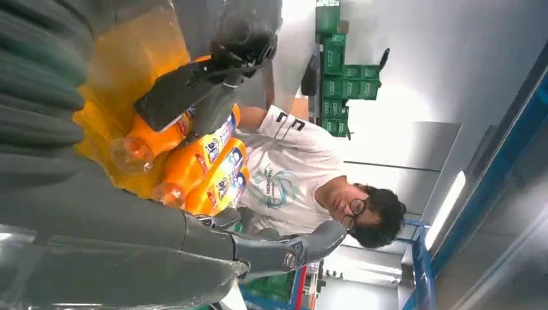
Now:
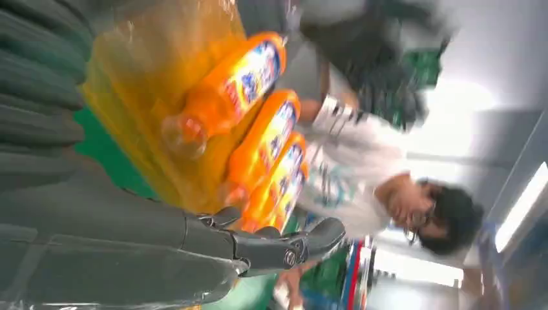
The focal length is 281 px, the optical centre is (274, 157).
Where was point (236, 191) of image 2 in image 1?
[172, 191]
